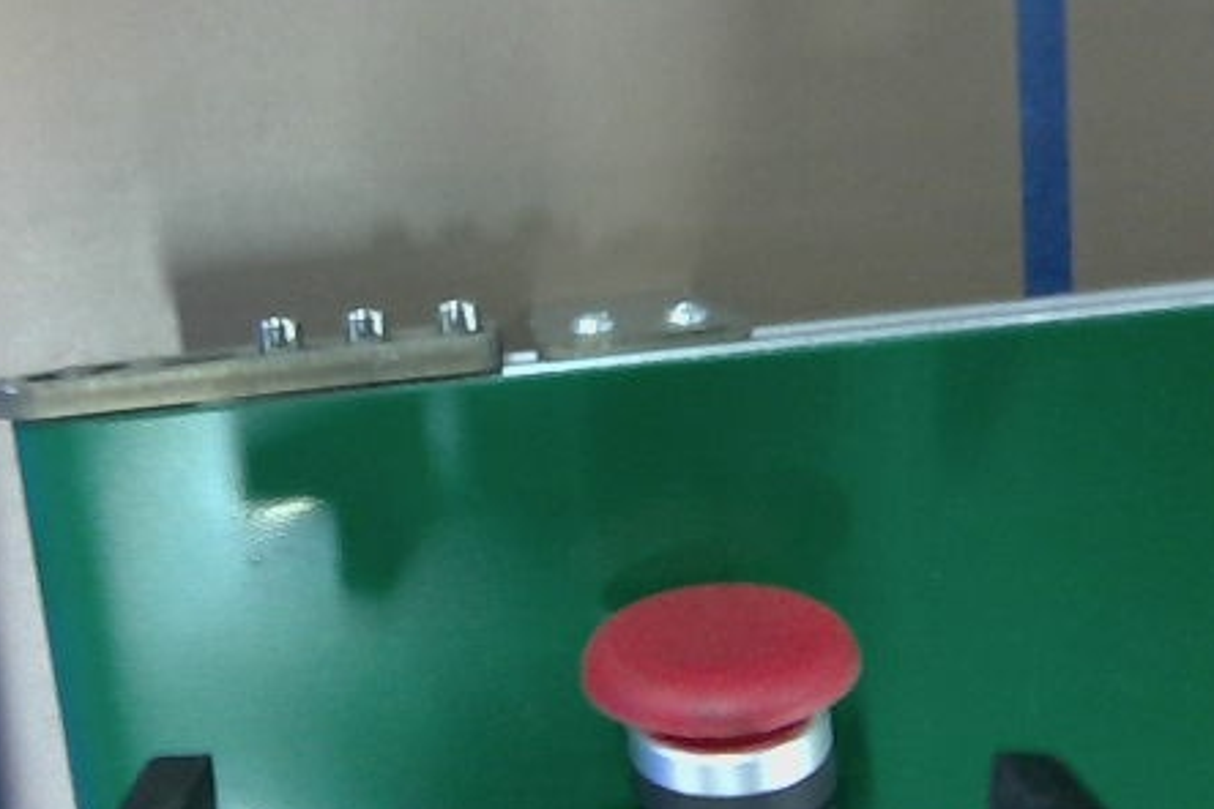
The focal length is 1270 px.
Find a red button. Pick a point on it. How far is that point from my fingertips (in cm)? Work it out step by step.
Where the fingertips would meet: pixel (614, 779), depth ≈ 16.0 cm
Red button: pixel (706, 662), depth ≈ 19.5 cm
Forward = object depth - fingertip depth = 19.5 - 16.0 = 3.5 cm
Right of the fingertips ≈ 1.7 cm
Down from the fingertips ≈ -0.5 cm
Straight-line distance = √(forward² + right² + down²) = √(3.5² + 1.7² + (-0.5)²) = 3.9 cm
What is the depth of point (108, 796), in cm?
20.8
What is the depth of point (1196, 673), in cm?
20.4
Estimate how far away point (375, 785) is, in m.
0.21
